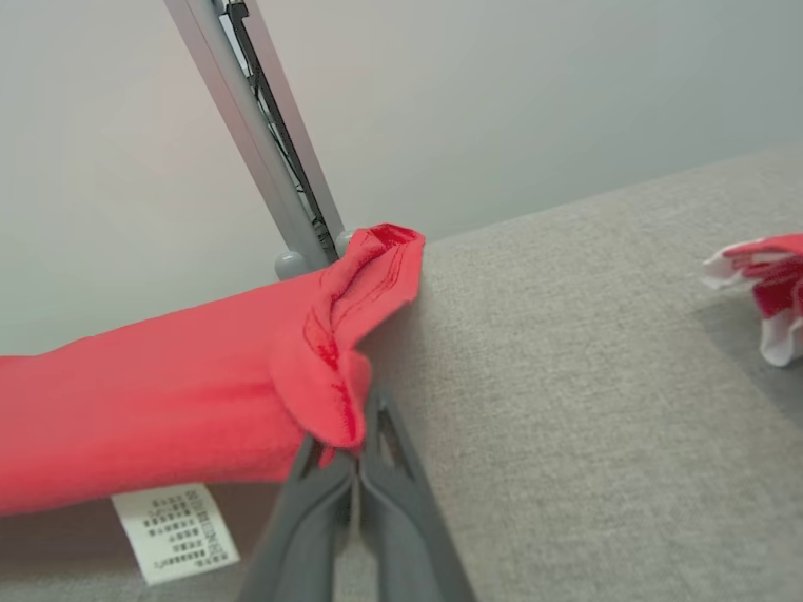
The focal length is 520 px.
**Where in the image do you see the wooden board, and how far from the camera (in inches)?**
I can't find the wooden board in this picture.

